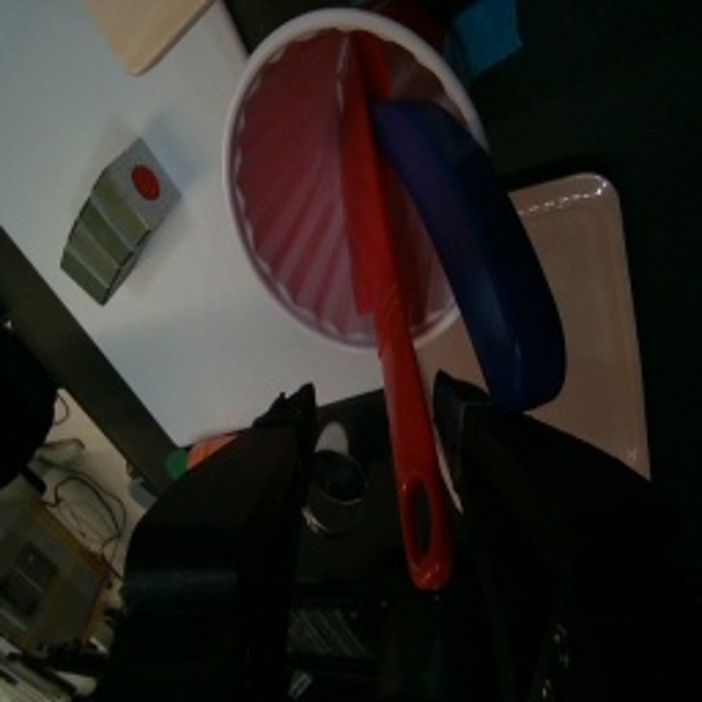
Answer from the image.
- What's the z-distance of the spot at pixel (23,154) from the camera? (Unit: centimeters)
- 31.1 cm
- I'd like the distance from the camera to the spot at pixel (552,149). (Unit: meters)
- 0.225 m
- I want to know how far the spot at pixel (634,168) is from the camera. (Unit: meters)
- 0.219 m
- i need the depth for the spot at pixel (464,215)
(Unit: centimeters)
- 11.3 cm
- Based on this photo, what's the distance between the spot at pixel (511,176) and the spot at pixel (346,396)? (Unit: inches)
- 7.1 in
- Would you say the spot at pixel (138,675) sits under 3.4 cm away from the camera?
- no
